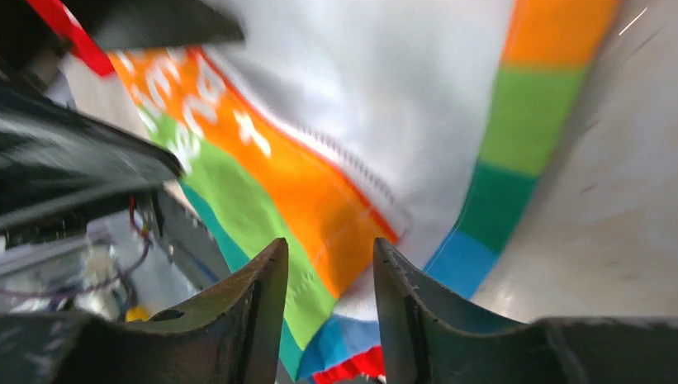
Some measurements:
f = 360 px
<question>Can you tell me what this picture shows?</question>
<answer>A close-up shows dark gripper fingers over white fabric with bands of orange, green, teal and blue, with a blurry, cluttered background at the left.</answer>
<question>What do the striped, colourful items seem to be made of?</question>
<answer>They seem to be made of soft fabric.</answer>
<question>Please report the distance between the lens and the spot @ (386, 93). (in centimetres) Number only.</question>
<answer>13.5</answer>
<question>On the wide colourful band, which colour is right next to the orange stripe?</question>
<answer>The green stripe</answer>
